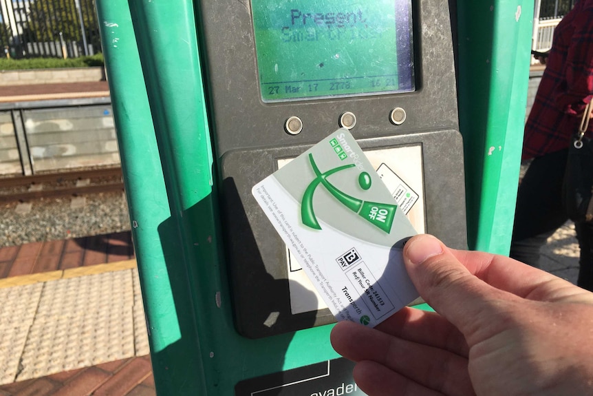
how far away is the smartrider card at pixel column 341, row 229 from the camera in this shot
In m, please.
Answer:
Roughly 0.371 meters from the viewpoint.
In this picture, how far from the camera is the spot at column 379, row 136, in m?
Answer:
The depth is 0.396 meters.
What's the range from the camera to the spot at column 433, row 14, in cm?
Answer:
Roughly 39.7 centimeters.
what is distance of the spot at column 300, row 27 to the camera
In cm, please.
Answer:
It's 38.3 centimeters away.
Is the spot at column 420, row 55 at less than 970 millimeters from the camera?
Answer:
Yes.
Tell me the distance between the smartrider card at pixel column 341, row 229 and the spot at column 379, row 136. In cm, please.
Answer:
roughly 5.5 centimeters
